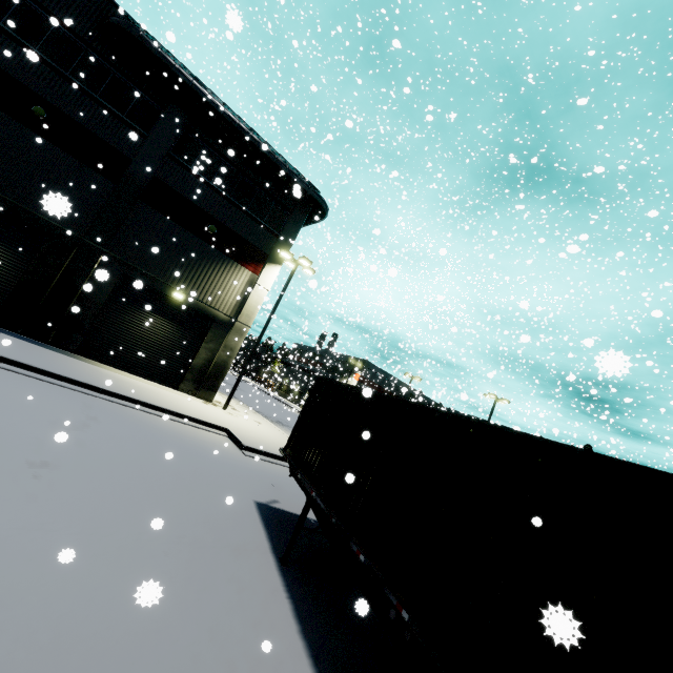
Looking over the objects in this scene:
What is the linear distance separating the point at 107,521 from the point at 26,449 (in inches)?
99.5

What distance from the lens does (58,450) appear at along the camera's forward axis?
673 cm

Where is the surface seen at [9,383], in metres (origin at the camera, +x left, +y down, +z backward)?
(8.88, 1.27, -9.15)

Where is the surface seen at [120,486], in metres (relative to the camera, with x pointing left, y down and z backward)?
(4.14, 2.87, -6.45)

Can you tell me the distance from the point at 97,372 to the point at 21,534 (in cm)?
1134

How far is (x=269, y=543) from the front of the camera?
271 inches

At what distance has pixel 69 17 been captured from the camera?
14438 millimetres

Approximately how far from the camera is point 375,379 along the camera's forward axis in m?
53.1

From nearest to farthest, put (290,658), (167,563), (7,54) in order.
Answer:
(290,658) → (167,563) → (7,54)

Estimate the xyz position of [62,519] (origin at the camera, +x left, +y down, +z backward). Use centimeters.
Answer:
(394, 264, -484)

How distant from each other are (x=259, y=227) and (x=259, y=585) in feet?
60.6

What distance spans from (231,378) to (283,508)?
50369mm

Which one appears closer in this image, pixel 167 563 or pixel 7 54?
pixel 167 563

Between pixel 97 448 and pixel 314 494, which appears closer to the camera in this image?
pixel 314 494

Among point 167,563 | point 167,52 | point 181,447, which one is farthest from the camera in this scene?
point 167,52

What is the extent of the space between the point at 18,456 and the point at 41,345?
10.9 m

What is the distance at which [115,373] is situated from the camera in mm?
15281

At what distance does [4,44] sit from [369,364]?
4532 centimetres

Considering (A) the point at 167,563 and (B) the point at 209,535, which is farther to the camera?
(B) the point at 209,535

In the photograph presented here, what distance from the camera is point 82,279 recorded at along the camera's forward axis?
15406 millimetres

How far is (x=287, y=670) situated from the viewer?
403 centimetres

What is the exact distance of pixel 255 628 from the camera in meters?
4.44

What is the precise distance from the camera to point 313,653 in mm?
4484
